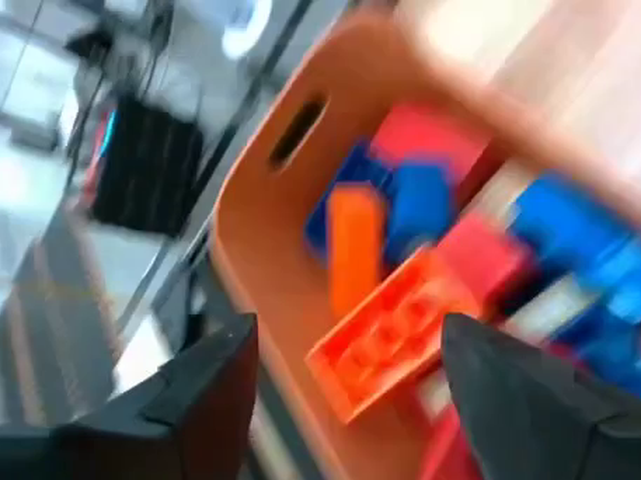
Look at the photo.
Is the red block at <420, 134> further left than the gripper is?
no
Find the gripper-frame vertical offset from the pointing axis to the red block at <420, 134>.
3.6 cm up
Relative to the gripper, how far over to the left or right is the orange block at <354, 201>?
1.2 cm to the right
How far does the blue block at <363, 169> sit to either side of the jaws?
2.1 cm to the right
